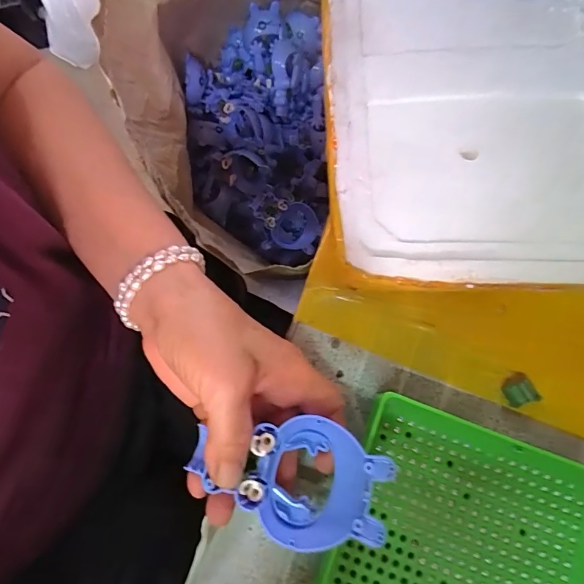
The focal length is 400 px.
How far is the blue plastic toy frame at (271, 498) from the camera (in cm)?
21.1
